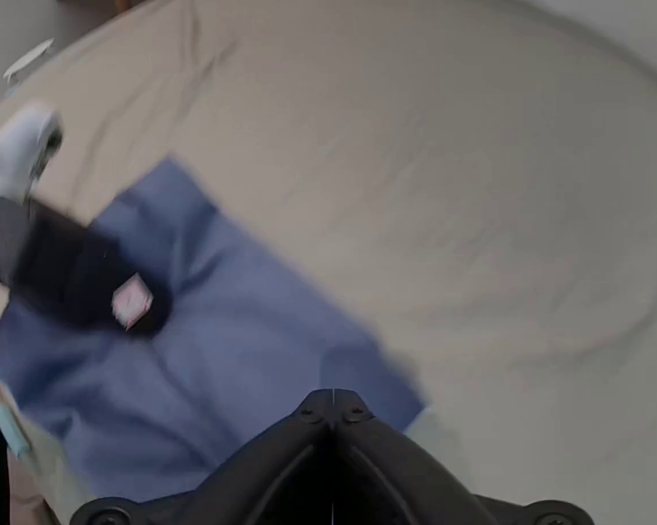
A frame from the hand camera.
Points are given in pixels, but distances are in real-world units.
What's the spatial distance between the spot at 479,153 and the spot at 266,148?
21.6 cm.

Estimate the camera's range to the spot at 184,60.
42.5 cm.

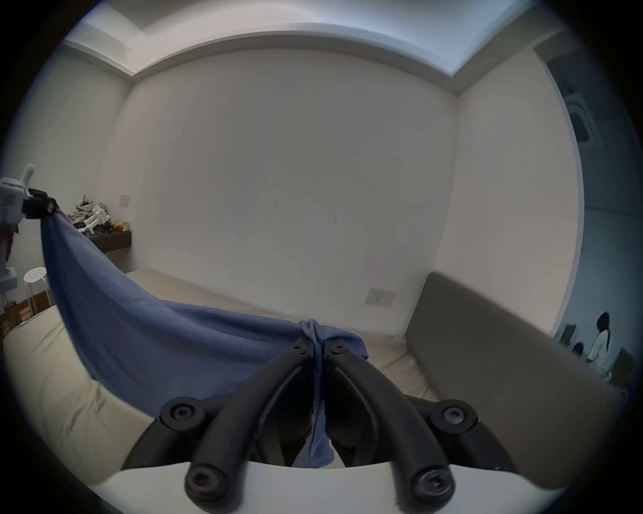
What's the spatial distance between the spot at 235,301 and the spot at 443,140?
169.1 cm.

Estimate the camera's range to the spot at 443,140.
90.3 cm.

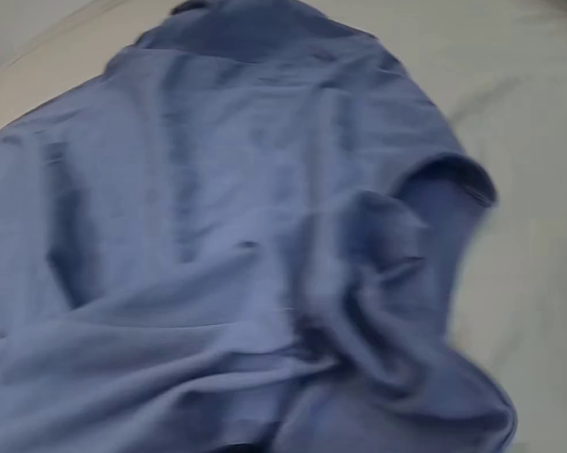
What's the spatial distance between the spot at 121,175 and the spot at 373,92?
16.3 cm.

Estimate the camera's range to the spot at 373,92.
20.0 cm.

